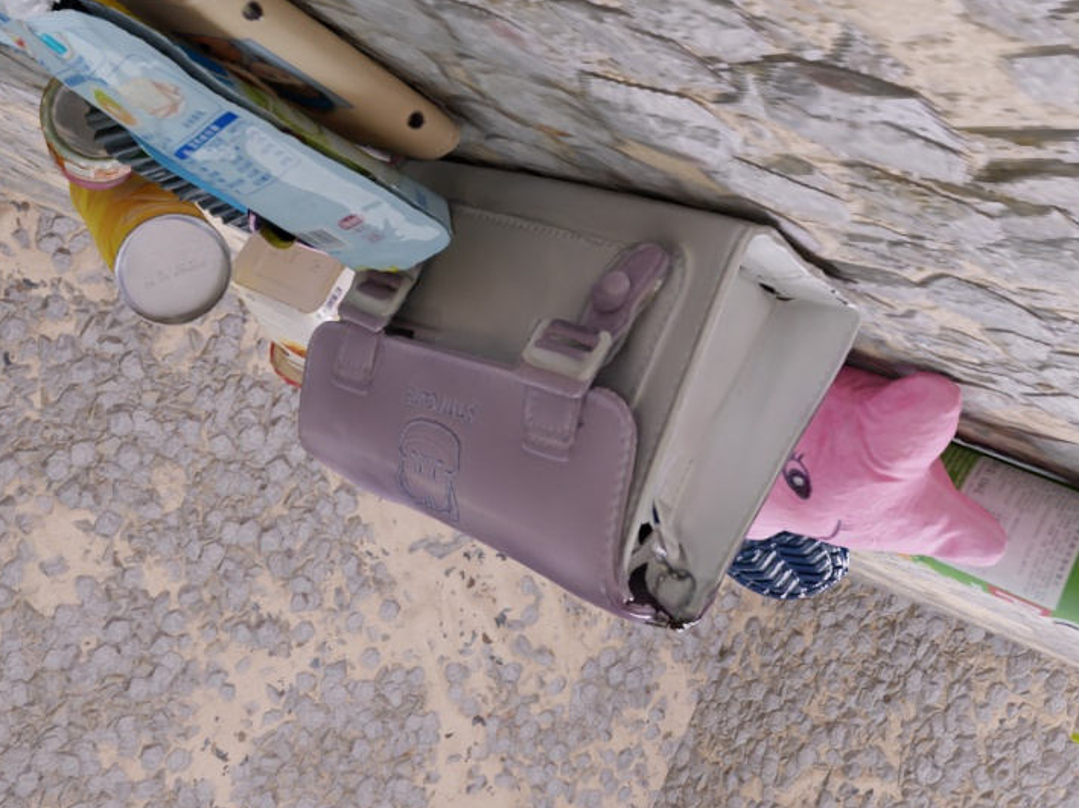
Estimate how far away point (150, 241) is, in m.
0.859
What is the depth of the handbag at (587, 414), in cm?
54.7
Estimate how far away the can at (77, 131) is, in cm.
78.5
